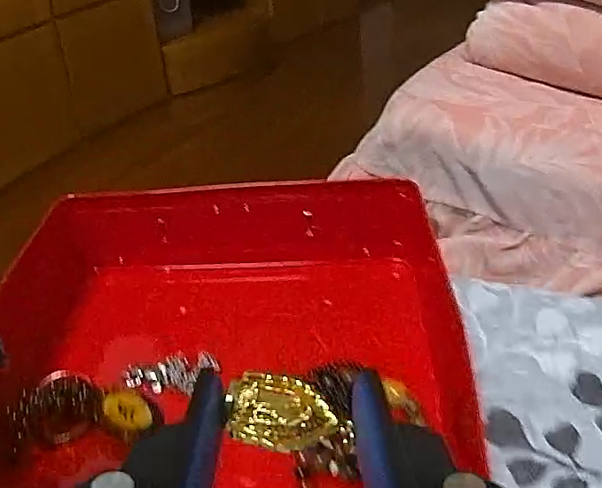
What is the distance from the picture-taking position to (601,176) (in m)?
0.58

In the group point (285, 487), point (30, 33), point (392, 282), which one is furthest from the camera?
point (30, 33)

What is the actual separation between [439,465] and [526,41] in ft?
2.63

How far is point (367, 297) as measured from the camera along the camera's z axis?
0.35 meters

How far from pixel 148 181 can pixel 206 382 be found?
1.41 meters

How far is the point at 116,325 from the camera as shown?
1.142 ft

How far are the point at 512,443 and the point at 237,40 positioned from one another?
6.367 feet

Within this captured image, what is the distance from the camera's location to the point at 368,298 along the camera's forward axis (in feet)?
1.16

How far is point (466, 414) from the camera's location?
21.7cm

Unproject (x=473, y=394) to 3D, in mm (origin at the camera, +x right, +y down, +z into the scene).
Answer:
(70, 60, 206)

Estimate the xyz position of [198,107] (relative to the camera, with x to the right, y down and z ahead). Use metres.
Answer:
(-0.352, -0.471, 1.819)

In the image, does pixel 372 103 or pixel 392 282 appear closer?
pixel 392 282

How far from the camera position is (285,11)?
2.19 m

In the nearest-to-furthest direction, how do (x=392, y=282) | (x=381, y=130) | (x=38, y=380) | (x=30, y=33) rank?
(x=38, y=380), (x=392, y=282), (x=381, y=130), (x=30, y=33)

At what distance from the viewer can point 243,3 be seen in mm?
2111

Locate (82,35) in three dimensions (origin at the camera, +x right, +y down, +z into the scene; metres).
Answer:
(-0.654, -0.629, 1.462)

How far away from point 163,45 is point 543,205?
4.923ft

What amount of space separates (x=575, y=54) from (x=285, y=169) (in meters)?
0.90

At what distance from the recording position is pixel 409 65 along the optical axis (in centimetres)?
207.9

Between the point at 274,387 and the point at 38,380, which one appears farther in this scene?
the point at 38,380

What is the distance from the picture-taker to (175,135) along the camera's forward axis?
65.84 inches

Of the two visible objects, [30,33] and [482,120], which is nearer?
[482,120]

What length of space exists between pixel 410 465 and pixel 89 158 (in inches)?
65.68
